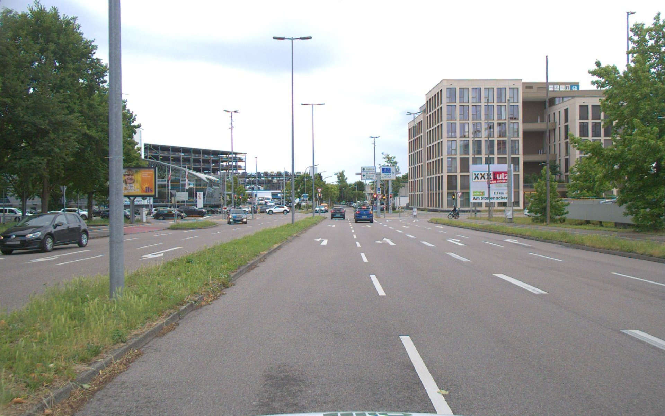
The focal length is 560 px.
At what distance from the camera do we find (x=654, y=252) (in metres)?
16.9

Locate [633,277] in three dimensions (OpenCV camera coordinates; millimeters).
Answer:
(6543, 1541, 12379)

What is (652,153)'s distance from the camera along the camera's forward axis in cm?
2563

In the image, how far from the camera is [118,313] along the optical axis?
21.1 ft

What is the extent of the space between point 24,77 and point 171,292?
36.2 m

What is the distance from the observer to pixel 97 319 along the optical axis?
6167 millimetres

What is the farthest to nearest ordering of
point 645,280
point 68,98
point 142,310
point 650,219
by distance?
point 68,98 → point 650,219 → point 645,280 → point 142,310

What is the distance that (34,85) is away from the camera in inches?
1554

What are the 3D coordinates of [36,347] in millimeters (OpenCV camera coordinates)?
(-2891, 1309, 5367)

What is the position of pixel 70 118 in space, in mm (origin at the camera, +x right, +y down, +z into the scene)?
(-21995, -6806, 46063)

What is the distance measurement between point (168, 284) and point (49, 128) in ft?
125

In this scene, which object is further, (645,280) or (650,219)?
(650,219)

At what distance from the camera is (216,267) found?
1121cm

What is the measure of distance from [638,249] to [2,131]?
1737 inches

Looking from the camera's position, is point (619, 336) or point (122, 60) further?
point (122, 60)

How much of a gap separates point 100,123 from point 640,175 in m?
46.0

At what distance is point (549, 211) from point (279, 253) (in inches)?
1035

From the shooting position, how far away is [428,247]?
846 inches

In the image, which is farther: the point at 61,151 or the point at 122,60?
the point at 61,151

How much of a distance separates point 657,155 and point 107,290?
2516cm

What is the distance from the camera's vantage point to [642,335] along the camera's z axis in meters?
6.84

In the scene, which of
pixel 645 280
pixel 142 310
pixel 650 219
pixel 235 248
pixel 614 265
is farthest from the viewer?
pixel 650 219

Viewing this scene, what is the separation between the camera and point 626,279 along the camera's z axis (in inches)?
476
